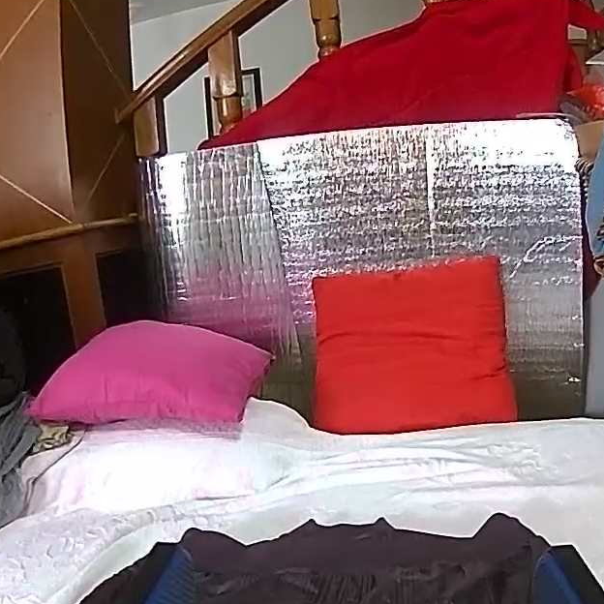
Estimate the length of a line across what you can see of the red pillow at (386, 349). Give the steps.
True size ≈ 38.5 cm
Edges: (316, 356), (505, 338)
Apparent size = sqrt((505 - 316)^2 + (356 - 338)^2) = 190 px
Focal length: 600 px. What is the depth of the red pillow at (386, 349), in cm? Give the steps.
Depth = focal length * true size / apparent size = 600 * 38.5 / 190 = 121.6 cm
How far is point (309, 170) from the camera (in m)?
1.230
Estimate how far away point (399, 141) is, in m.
1.184
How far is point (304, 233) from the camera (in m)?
1.285
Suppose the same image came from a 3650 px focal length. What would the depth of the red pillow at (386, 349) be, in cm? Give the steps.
Depth = focal length * true size / apparent size = 3650 * 38.5 / 190 = 739.6 cm
